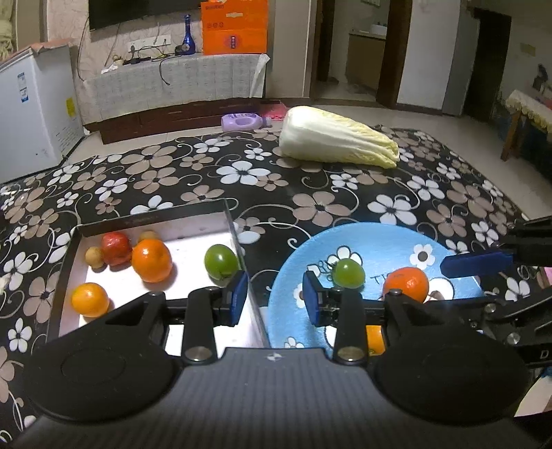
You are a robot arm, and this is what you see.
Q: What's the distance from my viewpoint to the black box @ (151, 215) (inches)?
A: 9.4 in
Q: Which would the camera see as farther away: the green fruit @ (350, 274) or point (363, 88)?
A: point (363, 88)
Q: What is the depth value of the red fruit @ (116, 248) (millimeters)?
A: 215 mm
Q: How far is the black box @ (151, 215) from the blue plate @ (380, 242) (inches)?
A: 9.1 in
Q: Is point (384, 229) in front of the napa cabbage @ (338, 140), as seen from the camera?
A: yes
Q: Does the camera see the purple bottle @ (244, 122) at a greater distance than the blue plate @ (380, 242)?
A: yes
